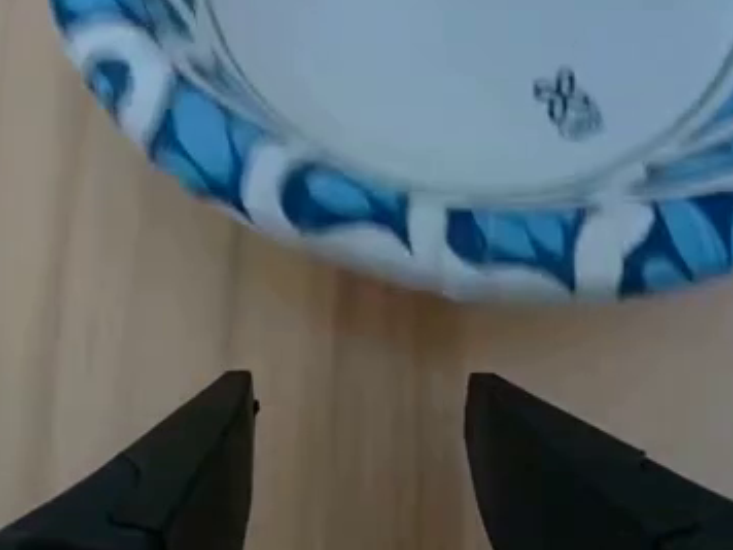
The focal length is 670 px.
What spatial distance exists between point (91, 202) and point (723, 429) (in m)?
0.15

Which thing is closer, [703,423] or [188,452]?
[188,452]

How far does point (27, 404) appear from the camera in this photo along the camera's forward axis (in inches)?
5.57

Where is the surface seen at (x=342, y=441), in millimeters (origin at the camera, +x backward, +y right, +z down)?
(-141, -5, 35)

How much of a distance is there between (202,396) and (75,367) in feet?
0.22

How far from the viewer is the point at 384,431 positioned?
0.466 feet

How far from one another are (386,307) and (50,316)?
0.250ft

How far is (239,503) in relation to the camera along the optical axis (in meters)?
0.09

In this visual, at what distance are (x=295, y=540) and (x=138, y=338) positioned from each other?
55mm

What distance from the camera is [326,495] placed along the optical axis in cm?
13.8

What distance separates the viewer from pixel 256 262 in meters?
0.15

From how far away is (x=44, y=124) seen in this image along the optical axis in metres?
0.16

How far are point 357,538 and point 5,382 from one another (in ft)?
0.28

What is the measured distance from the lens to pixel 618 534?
6.6 centimetres

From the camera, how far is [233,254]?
0.496 feet

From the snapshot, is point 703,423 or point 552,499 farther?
point 703,423

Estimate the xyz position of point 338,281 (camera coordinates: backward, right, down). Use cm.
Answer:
(-15.0, -0.7, 0.1)

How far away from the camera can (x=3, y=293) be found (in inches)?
5.81

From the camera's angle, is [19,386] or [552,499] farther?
[19,386]

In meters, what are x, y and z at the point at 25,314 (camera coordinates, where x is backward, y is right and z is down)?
(-0.147, -0.078, 0.009)
